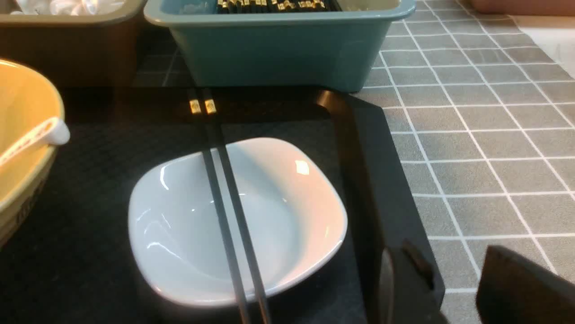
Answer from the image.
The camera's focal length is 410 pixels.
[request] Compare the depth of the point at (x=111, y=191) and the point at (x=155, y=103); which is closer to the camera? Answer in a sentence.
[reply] Looking at the point at (x=111, y=191) and the point at (x=155, y=103), the camera sits closer to the point at (x=111, y=191).
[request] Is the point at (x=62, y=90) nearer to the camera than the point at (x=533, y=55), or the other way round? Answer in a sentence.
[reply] Of the point at (x=533, y=55) and the point at (x=62, y=90), the shallower in depth is the point at (x=62, y=90).
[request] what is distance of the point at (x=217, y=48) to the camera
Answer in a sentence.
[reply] The distance from the camera to the point at (x=217, y=48) is 35.8 centimetres.
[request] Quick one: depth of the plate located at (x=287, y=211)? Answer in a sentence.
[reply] The z-distance from the camera to the plate located at (x=287, y=211) is 28.0 centimetres.
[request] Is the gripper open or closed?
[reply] The gripper looks open, with a gap between its dark fingers.
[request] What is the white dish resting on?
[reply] A black tray.
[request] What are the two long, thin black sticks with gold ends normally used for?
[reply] They are chopsticks, used for picking up and eating food.
